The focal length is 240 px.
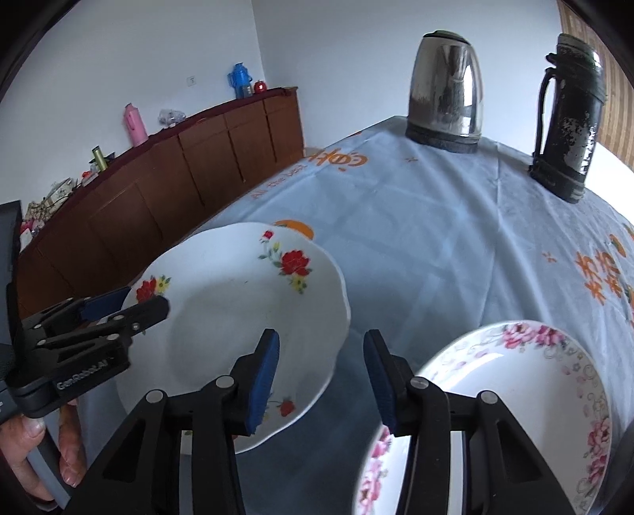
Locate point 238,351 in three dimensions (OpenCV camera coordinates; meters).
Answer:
(-0.054, 0.052, 0.150)

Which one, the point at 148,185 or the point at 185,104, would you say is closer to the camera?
the point at 148,185

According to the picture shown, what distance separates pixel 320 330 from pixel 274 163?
2220 mm

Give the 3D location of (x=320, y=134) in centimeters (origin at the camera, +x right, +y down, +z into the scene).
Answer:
(1.0, -130.5, 203.5)

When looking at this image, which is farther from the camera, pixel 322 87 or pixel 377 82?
pixel 322 87

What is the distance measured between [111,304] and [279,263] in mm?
155

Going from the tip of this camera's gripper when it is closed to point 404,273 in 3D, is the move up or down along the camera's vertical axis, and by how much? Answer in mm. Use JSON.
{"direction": "up", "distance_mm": 36}

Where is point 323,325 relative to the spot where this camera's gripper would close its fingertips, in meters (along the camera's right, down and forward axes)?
(0.001, -0.006, 0.009)

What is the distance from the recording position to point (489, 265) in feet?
0.591

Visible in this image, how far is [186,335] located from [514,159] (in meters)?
0.620

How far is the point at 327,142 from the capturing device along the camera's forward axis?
6.728ft

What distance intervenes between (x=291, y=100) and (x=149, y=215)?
1555 millimetres

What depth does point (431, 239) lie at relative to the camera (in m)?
0.207

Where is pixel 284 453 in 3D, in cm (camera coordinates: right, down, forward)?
(-1.9, 10.1, 10.8)

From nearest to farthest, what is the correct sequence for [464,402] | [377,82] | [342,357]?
[464,402]
[342,357]
[377,82]

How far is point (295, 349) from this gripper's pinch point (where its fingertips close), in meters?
0.022

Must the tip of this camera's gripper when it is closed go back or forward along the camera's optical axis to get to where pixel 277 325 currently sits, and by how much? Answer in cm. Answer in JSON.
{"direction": "forward", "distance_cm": 3.1}

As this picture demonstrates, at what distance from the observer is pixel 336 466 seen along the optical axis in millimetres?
101

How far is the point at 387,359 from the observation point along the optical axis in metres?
0.088

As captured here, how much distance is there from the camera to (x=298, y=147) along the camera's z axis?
219.9cm

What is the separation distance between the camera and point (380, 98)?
145.3cm

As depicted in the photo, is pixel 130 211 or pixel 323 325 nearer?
pixel 323 325

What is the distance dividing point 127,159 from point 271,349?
1.726m

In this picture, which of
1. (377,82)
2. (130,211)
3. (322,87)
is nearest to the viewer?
(130,211)

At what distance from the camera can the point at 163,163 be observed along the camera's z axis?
1.265m

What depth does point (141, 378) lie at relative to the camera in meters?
0.122

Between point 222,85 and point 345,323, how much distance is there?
8.086ft
